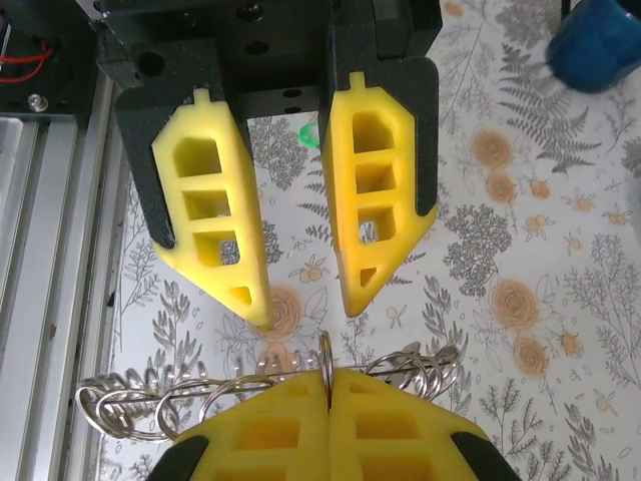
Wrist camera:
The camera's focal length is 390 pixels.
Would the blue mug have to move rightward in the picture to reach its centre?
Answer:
no
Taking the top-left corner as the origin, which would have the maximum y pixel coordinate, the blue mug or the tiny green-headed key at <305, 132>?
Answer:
the tiny green-headed key
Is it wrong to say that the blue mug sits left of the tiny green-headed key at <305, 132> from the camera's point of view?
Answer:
yes
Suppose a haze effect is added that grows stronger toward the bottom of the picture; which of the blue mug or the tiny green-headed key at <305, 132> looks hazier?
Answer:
the tiny green-headed key
